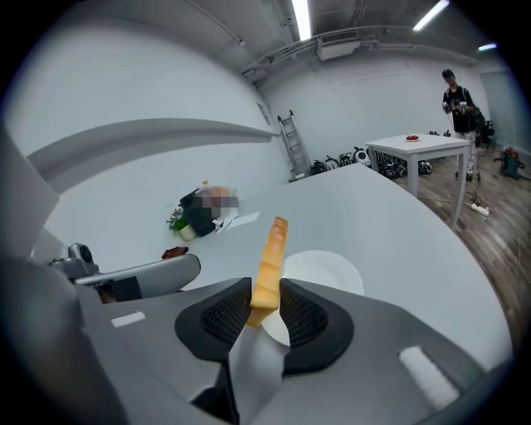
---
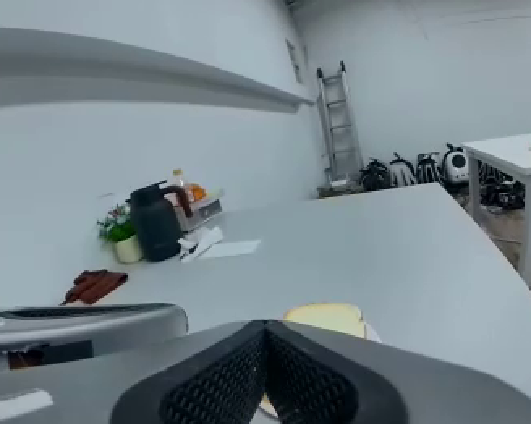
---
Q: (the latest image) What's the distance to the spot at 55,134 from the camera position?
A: 57.3 cm
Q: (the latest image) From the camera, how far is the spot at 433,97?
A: 251.7 cm
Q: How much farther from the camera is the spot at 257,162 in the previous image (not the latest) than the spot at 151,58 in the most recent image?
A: 85.9 cm
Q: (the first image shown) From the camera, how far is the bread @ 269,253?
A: 12.2 cm
